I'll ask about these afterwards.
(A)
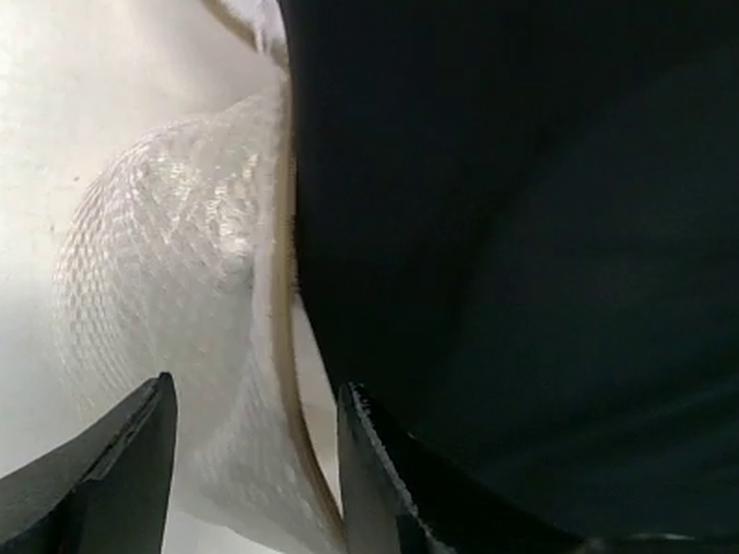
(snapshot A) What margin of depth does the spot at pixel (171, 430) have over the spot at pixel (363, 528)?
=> Approx. 3.7 cm.
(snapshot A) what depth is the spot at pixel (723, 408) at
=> Approx. 16.2 cm.
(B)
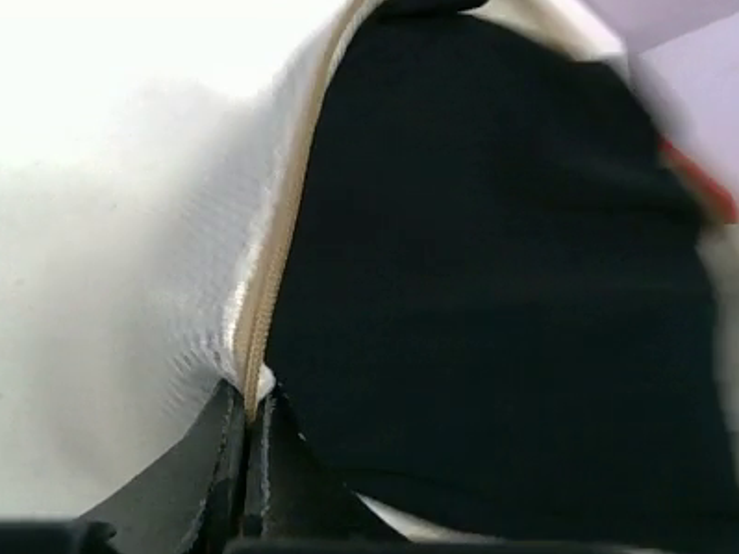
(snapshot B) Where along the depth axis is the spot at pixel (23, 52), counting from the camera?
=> Approx. 31.2 cm.
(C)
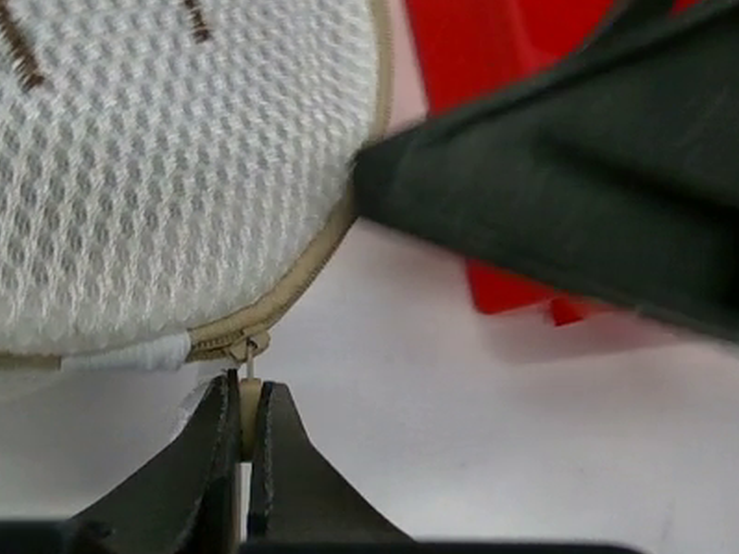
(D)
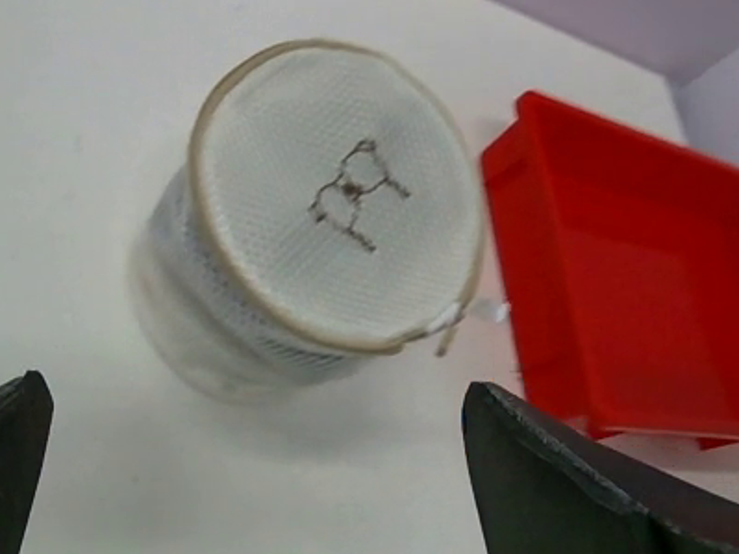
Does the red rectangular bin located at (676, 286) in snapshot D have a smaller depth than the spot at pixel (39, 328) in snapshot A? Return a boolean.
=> False
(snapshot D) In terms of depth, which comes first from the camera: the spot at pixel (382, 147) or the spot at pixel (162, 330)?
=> The spot at pixel (382, 147).
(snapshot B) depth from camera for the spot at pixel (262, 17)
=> Approx. 43.7 cm.
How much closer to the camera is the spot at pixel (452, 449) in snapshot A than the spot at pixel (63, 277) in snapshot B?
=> 13.4 cm.
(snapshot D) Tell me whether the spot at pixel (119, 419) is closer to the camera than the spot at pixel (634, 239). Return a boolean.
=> True
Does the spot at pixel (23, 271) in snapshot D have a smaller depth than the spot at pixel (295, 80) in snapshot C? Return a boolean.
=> False
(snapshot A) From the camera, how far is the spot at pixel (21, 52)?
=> Approx. 25.0 cm.
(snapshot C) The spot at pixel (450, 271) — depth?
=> Approx. 41.4 cm.
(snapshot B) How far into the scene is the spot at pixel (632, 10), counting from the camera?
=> Approx. 86.3 cm.
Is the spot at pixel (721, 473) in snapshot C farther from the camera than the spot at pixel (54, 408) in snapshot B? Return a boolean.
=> True
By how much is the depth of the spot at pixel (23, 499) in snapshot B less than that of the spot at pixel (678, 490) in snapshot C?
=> 22.6 cm.
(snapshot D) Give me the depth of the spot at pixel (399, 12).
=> Approx. 72.6 cm.
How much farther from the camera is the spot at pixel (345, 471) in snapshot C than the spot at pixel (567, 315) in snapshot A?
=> 16.4 cm.
